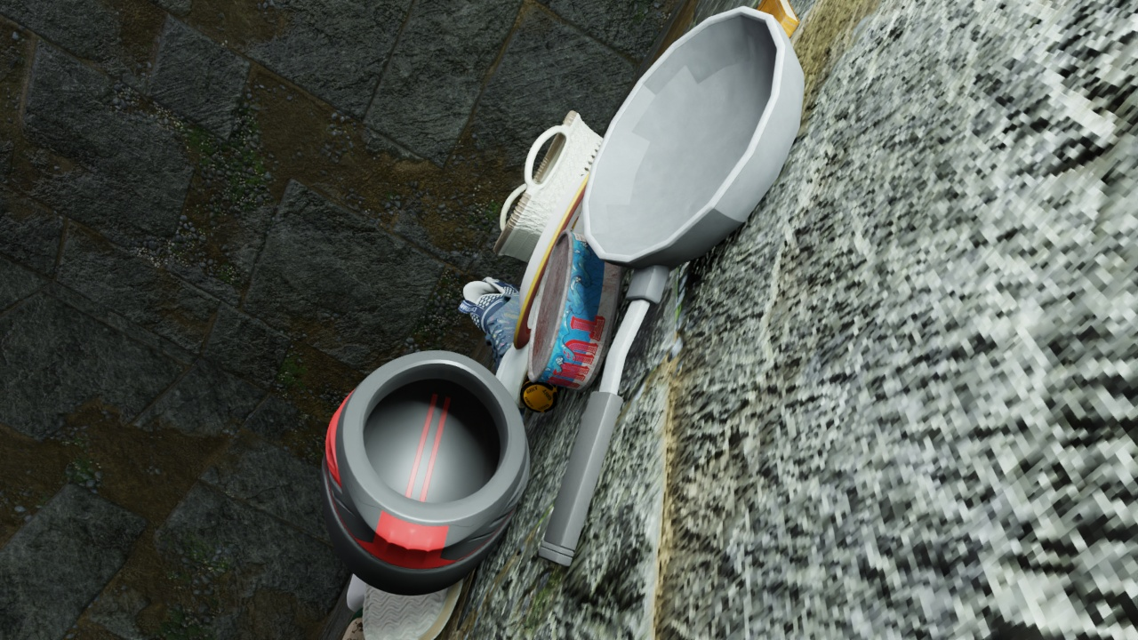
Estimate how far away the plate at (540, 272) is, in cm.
83.4
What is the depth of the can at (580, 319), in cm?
68.0
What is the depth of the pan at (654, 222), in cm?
49.9
